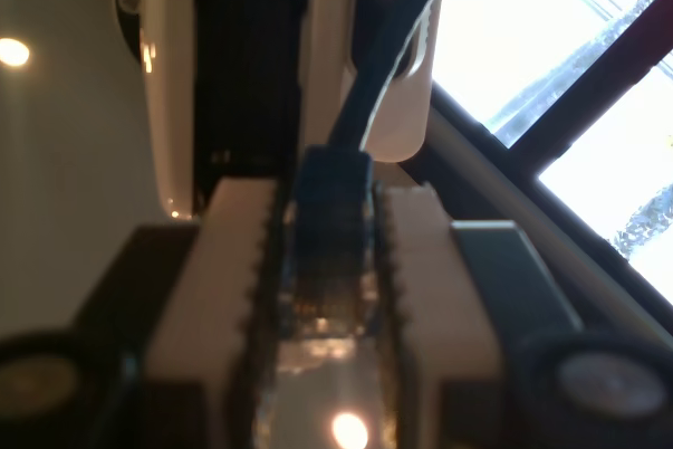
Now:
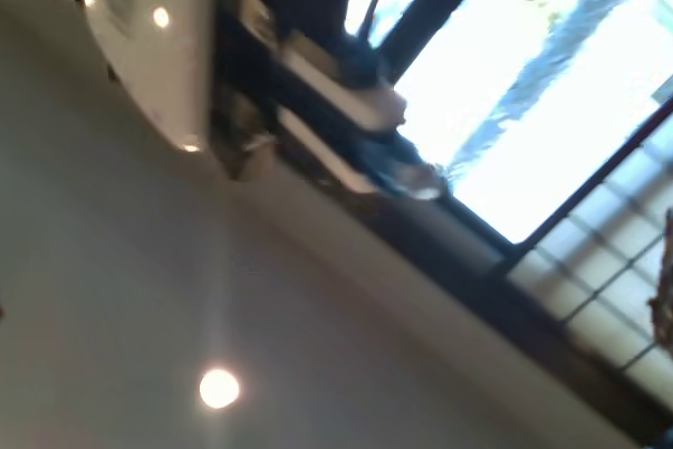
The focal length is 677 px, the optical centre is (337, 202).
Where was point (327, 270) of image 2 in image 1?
hidden
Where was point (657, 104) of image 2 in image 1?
out of view
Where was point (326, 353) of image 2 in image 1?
hidden
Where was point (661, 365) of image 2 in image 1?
out of view
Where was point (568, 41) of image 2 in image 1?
out of view
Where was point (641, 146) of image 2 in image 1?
out of view
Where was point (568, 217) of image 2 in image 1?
out of view
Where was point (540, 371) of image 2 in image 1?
out of view
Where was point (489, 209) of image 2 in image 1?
out of view
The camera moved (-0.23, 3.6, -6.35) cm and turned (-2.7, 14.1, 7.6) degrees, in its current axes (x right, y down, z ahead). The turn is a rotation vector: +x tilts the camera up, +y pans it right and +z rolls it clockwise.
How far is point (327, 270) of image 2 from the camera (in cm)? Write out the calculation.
In image 1: hidden, so can't triangulate
Depth by eye ≈ 215.1 cm
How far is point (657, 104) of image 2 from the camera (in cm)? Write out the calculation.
In image 1: out of view, so can't triangulate
Depth by eye ≈ 209.0 cm
